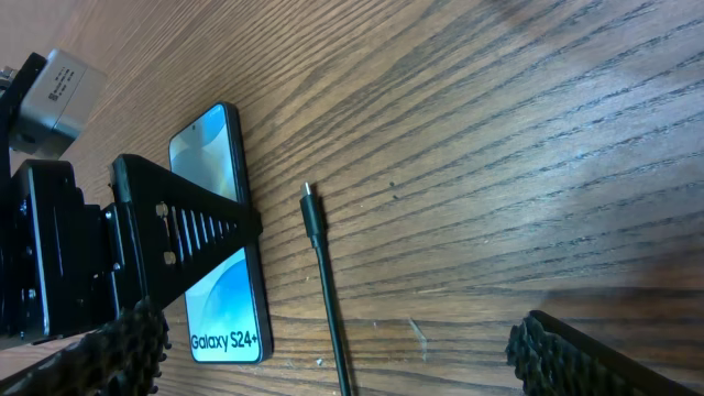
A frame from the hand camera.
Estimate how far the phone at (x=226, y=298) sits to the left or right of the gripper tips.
Something like 0.074 meters left.
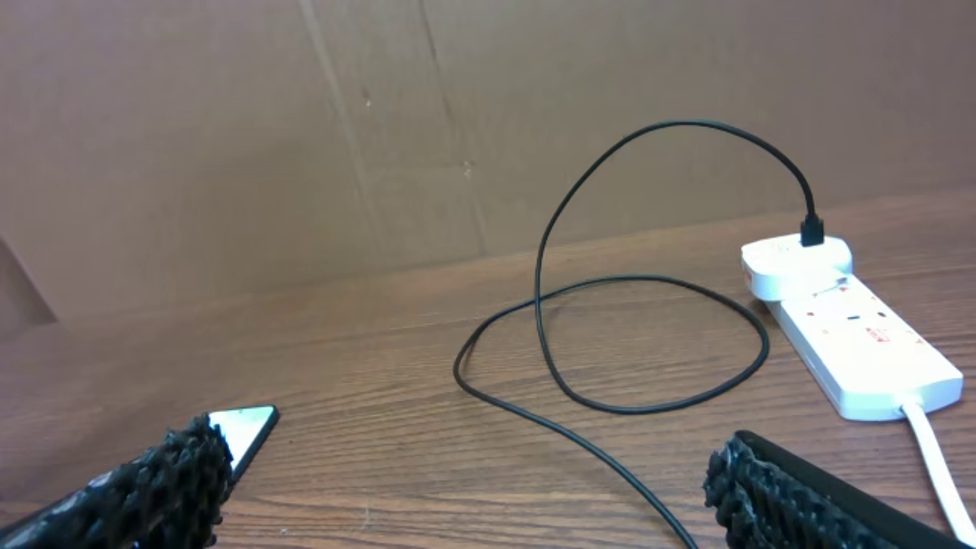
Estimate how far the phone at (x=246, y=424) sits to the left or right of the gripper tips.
Something like 0.212 meters left.
